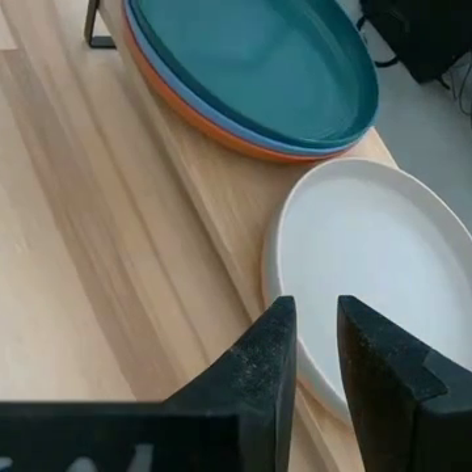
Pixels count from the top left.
**Question:** Looking down from my wrist, is the orange plate at (205, 123) off to my left? Reply YES or NO.
**Answer:** YES

**Question:** how far forward along the tool axis is the orange plate at (205, 123) relative to the finger tips
Measure in centimeters. Reply in plain English.
**Answer:** About 16.0cm.

**Question:** Based on the wrist camera, what up or down move of the end effector aligns it with the orange plate at (205, 123) (centimeters)? Reply in plain English.
**Answer:** Should be 3.1cm up.

